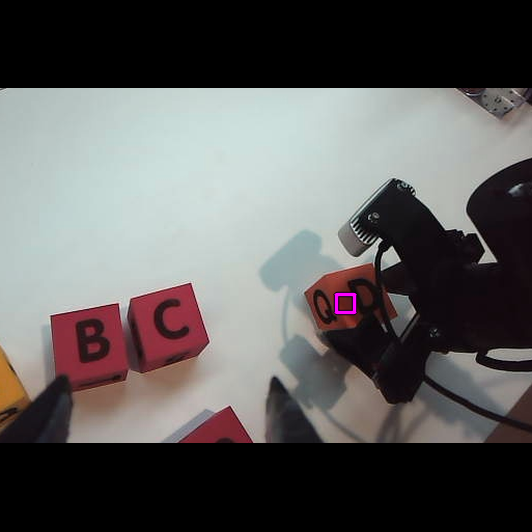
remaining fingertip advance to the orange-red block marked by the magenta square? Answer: About 250 mm
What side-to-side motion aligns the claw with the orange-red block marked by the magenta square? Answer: Right: 120 mm
